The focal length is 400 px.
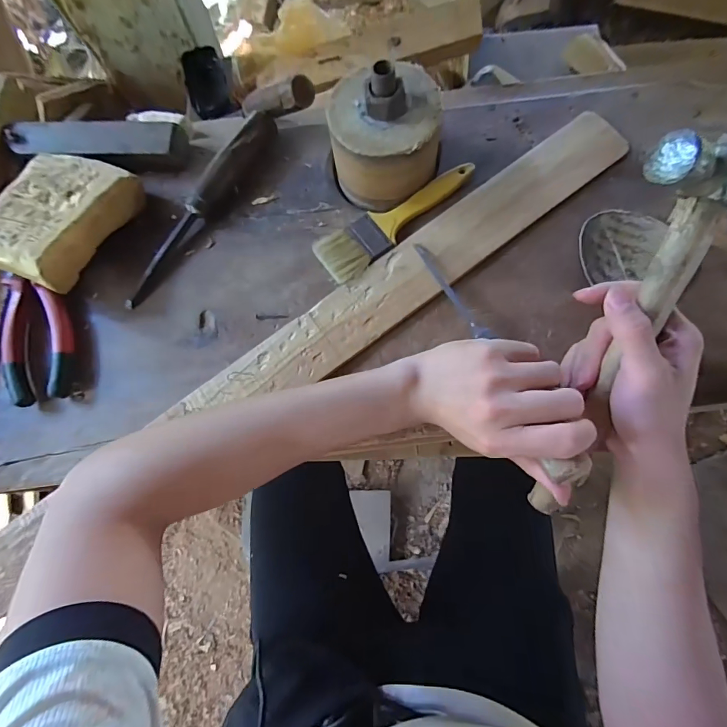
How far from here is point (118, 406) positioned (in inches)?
15.25

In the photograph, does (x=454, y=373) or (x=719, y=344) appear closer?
(x=454, y=373)

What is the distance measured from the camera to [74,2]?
523 mm

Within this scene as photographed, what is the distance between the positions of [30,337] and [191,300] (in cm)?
16.5

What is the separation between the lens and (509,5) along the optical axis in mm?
1240

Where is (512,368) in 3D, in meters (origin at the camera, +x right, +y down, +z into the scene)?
(0.100, 0.003, 0.271)

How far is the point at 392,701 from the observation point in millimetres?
424

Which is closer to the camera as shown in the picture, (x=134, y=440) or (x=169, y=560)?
(x=134, y=440)

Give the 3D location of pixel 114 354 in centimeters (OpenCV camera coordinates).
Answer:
(-24.4, -0.8, 39.3)

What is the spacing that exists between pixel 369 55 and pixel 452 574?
71.2cm

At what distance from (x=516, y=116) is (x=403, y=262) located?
0.680ft

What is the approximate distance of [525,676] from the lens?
466 millimetres

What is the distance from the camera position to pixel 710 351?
0.348m

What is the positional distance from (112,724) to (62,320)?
0.335 m

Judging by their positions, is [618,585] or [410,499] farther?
[410,499]

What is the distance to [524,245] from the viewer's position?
1.254 ft

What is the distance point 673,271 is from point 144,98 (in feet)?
2.603

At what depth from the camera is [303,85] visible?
36.4cm

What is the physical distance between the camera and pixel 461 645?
0.505 m

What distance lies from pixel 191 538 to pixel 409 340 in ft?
3.308

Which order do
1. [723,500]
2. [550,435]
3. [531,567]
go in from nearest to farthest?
[550,435]
[531,567]
[723,500]

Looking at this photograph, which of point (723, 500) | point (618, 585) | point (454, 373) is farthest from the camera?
point (723, 500)

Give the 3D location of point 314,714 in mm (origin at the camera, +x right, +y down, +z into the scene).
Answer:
(-49, 348, 398)
